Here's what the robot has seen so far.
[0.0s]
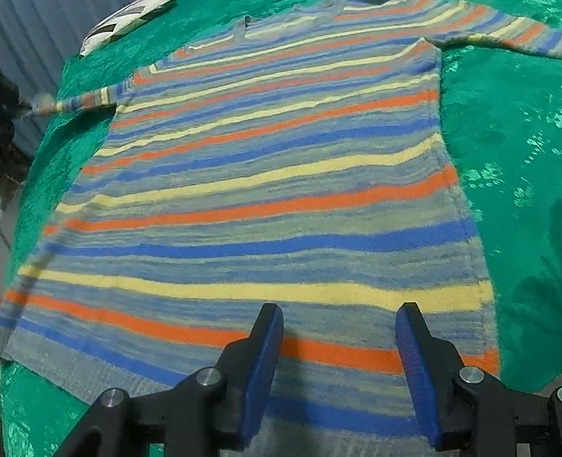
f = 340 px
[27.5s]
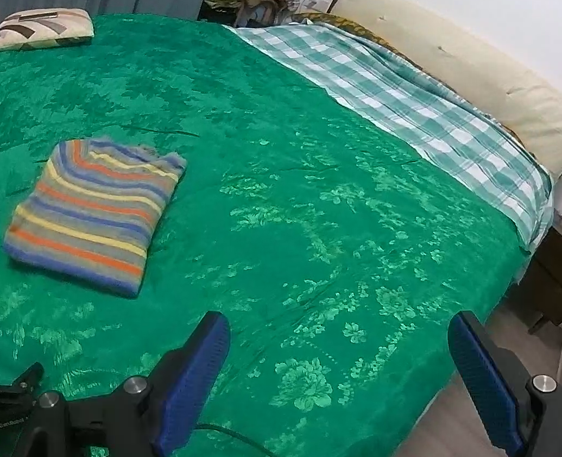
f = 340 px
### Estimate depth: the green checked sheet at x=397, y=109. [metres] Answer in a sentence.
The z-distance from the camera to the green checked sheet at x=397, y=109 is 1.215 metres.

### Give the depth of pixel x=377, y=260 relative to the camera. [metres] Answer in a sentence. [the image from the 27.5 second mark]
The depth at pixel x=377, y=260 is 0.500 metres.

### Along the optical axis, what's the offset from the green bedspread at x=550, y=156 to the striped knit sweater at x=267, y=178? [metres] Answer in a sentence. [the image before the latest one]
The offset in depth of the striped knit sweater at x=267, y=178 relative to the green bedspread at x=550, y=156 is 0.068 metres.

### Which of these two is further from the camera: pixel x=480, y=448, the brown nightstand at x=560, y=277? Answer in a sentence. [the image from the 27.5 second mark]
Comparing the brown nightstand at x=560, y=277 and pixel x=480, y=448, the more distant object is the brown nightstand at x=560, y=277.

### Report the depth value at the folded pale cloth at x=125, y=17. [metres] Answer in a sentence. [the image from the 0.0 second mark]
The camera is separated from the folded pale cloth at x=125, y=17 by 0.903 metres.

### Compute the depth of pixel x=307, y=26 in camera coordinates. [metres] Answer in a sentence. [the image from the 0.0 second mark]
From where the picture was taken, pixel x=307, y=26 is about 0.368 metres away.

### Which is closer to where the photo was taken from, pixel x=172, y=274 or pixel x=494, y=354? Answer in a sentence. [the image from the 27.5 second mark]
Of pixel x=172, y=274 and pixel x=494, y=354, the lower depth value goes to pixel x=494, y=354.

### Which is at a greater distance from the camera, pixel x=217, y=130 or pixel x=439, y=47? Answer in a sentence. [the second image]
Of the pair pixel x=217, y=130 and pixel x=439, y=47, the one farther out is pixel x=439, y=47.

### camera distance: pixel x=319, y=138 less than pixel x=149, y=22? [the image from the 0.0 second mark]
Yes.

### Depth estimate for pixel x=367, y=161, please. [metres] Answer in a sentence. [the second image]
Pixel x=367, y=161 appears at a camera distance of 0.788 metres.

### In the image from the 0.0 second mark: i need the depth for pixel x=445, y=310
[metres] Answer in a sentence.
The z-distance from the camera to pixel x=445, y=310 is 0.109 metres.

